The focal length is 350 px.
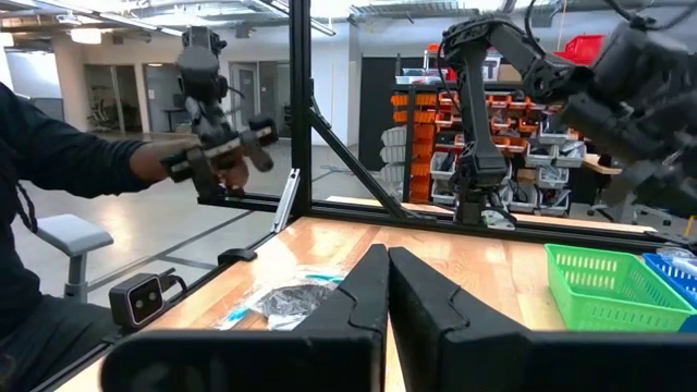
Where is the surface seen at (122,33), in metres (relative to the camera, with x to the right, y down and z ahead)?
(-3.012, -2.171, 4.574)

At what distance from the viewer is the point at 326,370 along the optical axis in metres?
0.035

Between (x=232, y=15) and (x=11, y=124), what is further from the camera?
(x=232, y=15)

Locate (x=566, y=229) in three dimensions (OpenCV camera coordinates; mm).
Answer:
(426, 63, 683)

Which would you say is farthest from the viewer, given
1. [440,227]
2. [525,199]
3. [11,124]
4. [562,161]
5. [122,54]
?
[122,54]

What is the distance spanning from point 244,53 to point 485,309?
5.306m

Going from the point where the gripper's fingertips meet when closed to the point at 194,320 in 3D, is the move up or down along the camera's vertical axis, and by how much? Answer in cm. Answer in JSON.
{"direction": "down", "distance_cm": 12.6}

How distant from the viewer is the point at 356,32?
4.701 meters

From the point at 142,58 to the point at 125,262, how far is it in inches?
141.06

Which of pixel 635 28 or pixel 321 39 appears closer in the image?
pixel 635 28

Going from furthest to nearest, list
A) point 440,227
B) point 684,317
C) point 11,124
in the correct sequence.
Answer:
point 440,227, point 11,124, point 684,317

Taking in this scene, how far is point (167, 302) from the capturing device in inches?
17.11

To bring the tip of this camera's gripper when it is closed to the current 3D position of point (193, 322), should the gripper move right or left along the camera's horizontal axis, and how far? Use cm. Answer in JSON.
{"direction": "left", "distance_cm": 19.3}

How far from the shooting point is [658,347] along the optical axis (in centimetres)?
3.4

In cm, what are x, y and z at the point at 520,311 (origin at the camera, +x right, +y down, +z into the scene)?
(21.4, 14.5, 43.9)

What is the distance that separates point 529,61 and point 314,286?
461mm

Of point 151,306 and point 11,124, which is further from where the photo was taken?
point 11,124

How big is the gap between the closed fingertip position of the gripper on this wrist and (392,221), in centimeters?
62.5

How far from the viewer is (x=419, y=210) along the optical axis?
0.777 metres

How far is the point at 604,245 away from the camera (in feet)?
2.033

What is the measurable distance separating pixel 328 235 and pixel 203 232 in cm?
246.4

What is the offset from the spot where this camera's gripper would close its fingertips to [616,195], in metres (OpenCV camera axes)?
(0.290, -0.021, 0.281)

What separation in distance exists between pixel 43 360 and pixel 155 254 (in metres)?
2.286

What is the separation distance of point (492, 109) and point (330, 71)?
3037 millimetres

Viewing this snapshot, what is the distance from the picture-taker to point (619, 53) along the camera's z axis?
16.08 inches

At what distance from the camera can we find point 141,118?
4859 millimetres

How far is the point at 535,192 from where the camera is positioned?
83.74 inches
